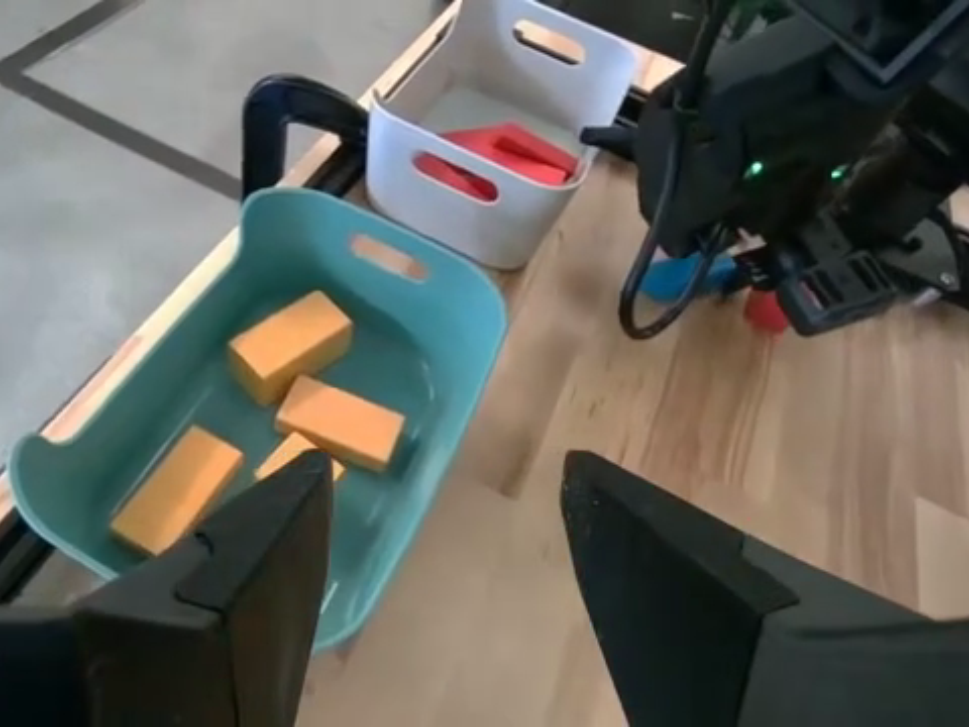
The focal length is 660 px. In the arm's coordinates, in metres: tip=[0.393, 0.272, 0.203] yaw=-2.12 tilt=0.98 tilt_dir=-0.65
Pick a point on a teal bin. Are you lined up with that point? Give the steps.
Teal bin: at (428, 316)
Spot straight below the gripper: (351, 702)
Offset right in the picture ≈ 0.031 m
Offset up in the picture ≈ 0.183 m
Picture right, in the arm's axes = (cos(yaw), sin(yaw)) = (cos(-2.12), sin(-2.12)) = (-0.522, -0.853)
Picture up, in the arm's axes = (-sin(yaw), cos(yaw)) = (0.853, -0.522)
Move = offset right × picture right + offset up × picture up = 0.031 × (-0.522, -0.853) + 0.183 × (0.853, -0.522) = (0.140, -0.122) m
Goal = tip + move = (0.393, 0.272) + (0.140, -0.122) = (0.533, 0.150) m
Distance to move = √(0.140² + (-0.122)²) = 0.186 m
Lined up (within 0.02 m)? 0.186 ≥ 0.02, so no
